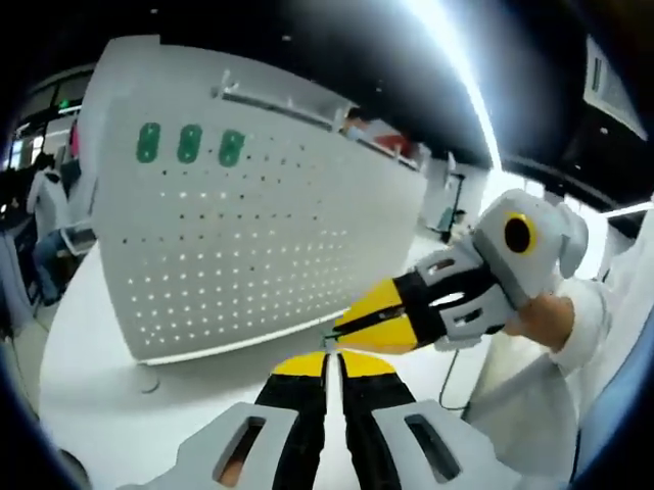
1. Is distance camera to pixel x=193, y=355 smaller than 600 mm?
Yes
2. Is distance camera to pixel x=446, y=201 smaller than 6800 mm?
Yes
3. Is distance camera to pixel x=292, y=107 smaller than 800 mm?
No
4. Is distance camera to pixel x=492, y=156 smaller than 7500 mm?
Yes
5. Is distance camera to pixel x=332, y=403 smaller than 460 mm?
Yes
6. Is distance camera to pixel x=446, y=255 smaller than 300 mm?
Yes
